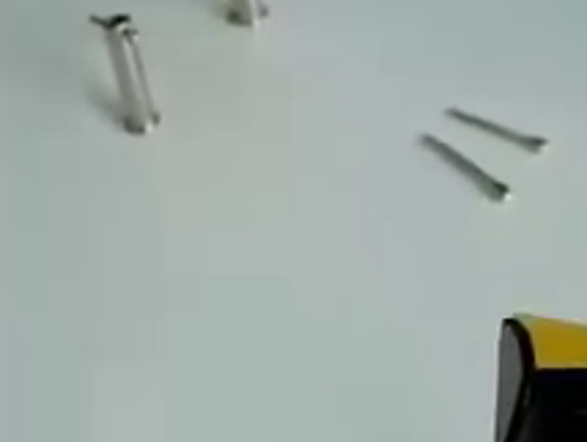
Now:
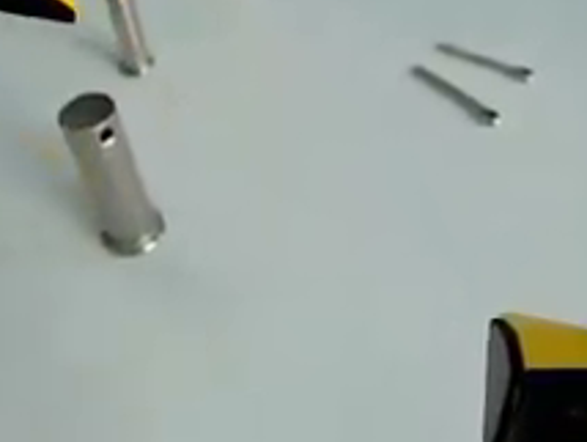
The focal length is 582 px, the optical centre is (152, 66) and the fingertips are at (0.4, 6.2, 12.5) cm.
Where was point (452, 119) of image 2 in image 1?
[463, 193]
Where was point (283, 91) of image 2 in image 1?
[291, 156]
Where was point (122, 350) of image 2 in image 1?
[118, 408]
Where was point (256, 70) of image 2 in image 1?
[264, 131]
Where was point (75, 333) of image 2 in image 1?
[71, 388]
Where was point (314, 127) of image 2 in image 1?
[321, 195]
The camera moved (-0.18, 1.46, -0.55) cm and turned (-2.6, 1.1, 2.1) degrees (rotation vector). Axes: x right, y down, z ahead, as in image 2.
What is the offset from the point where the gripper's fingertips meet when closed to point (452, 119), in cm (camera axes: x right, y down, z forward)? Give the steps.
Same point in image 1: (463, 193)
Lens distortion: too large to triangulate
Estimated depth ~ 22.9 cm
Right of the camera ~ 13.1 cm
Down from the camera ~ 2.3 cm
Offset = (right, down, depth) - fingertips = (13.1, 2.3, 22.9) - (0.4, 6.2, 12.5) = (12.7, -3.9, 10.4) cm
Between the fingers? no
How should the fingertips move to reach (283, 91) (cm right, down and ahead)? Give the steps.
Same point in image 1: (291, 156)
Lens distortion: small
Without the rotation = (291, 156) rotated by (2.6, -1.1, -2.1) degrees = (281, 124)
Parallax in y = 124 - 91 = 33 px
Pixels from centre = 124 - 66 = 58 px
Depth = (focal length * move down - pixels from centre * move ahead) / parallax = (582 * 1.46 - 58 * (-0.55)) / 33 = (849.72 - (-31.9)) / 33 = 881.62 / 33 = 26.7 cm
Right of the camera ~ 6.2 cm
Down from the camera ~ 1.2 cm
Offset = (right, down, depth) - fingertips = (6.2, 1.2, 26.7) - (0.4, 6.2, 12.5) = (5.8, -5.0, 14.2) cm
Between the fingers? no
